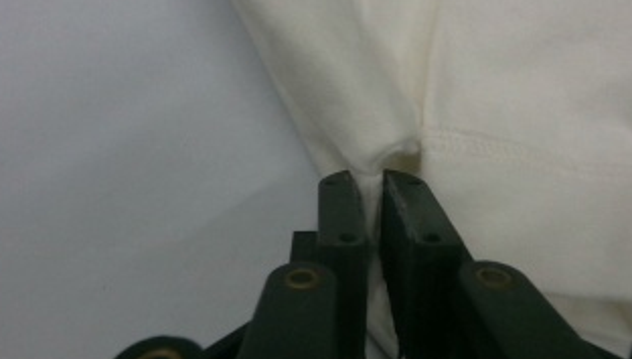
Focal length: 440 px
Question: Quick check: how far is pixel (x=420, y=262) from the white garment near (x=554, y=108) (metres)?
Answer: 0.099

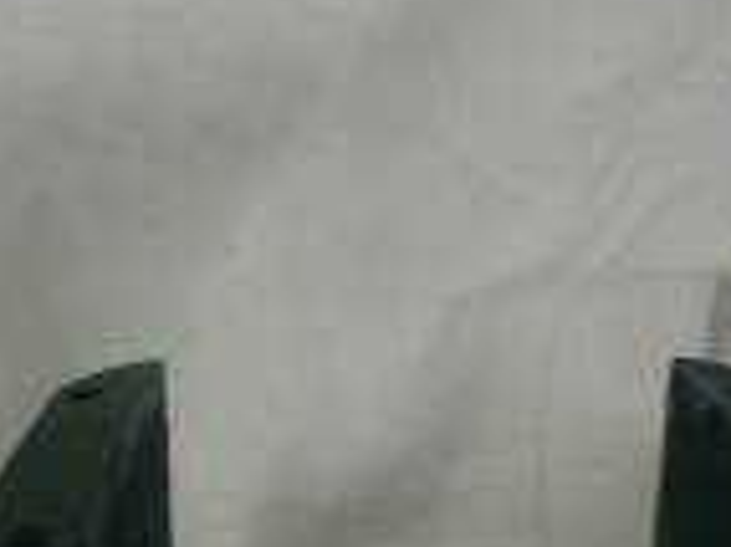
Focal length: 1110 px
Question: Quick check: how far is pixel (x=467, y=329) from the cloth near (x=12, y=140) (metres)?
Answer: 0.064

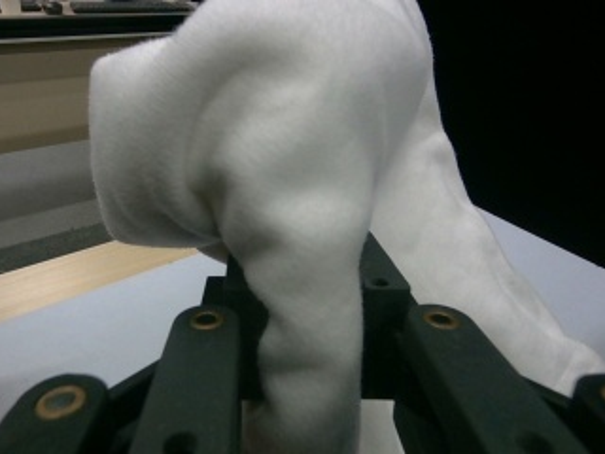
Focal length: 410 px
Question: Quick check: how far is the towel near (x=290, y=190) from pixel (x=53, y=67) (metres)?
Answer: 1.583

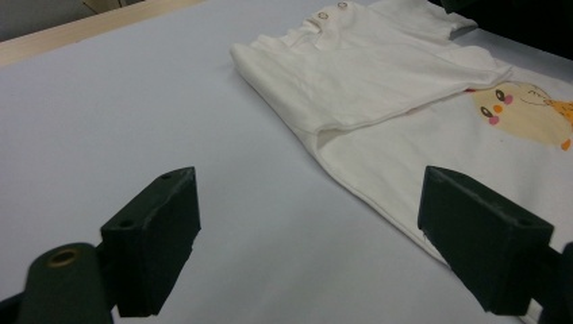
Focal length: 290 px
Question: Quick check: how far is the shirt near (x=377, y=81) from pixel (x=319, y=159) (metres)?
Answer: 0.127

